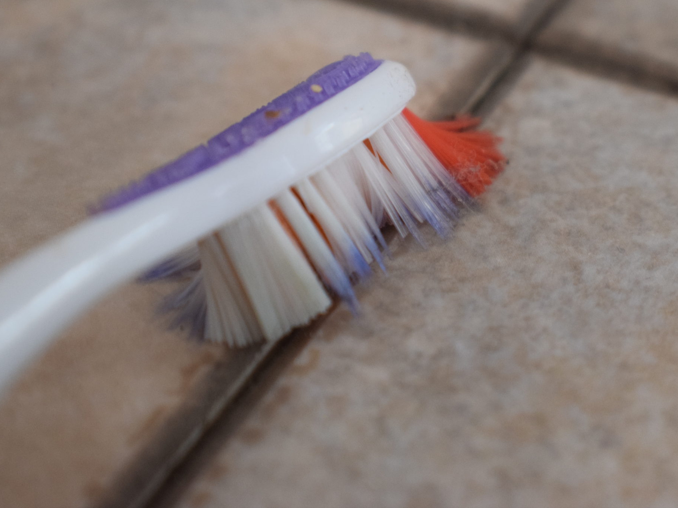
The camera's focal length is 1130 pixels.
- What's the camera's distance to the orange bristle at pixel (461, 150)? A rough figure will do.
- 0.10 m
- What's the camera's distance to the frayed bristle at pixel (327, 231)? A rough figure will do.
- 0.09 m
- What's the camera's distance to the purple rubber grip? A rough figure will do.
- 0.08 m
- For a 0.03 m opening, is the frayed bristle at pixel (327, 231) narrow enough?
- yes
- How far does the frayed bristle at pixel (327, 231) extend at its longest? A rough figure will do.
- 0.03 m
